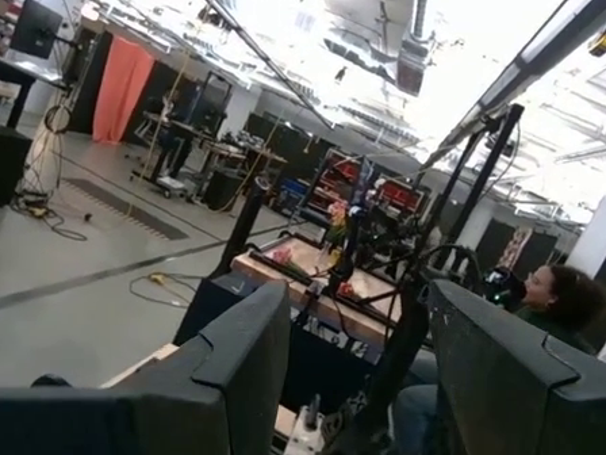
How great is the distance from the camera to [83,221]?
384.1cm

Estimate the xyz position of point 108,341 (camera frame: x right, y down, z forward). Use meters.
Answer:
(-1.042, 0.616, 2.407)

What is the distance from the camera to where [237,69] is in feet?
18.243

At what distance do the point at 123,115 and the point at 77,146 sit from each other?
83.5 centimetres

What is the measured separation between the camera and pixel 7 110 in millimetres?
3619

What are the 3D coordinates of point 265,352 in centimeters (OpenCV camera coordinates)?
(-0.7, 2.3, 8.0)

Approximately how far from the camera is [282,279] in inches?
70.76

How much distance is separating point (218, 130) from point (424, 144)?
258.9 centimetres

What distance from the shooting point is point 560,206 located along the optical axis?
4722 mm

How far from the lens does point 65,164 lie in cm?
518.9

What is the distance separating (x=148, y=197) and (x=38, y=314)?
316.5 centimetres

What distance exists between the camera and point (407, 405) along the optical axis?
5.642 feet

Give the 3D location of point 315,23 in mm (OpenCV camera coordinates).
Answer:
(161, -2460, 5259)

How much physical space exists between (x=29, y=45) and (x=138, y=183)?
2.239 metres

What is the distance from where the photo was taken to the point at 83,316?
99.59 inches

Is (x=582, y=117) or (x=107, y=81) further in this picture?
(x=107, y=81)

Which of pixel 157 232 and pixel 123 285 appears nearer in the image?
pixel 123 285

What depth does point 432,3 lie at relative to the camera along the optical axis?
359.0 centimetres

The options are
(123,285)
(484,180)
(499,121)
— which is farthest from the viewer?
(123,285)

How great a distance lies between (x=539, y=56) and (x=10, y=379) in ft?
9.766

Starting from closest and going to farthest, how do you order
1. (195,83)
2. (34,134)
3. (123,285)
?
(123,285) → (34,134) → (195,83)

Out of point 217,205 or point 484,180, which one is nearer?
point 484,180

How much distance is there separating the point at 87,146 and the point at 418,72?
14.696ft
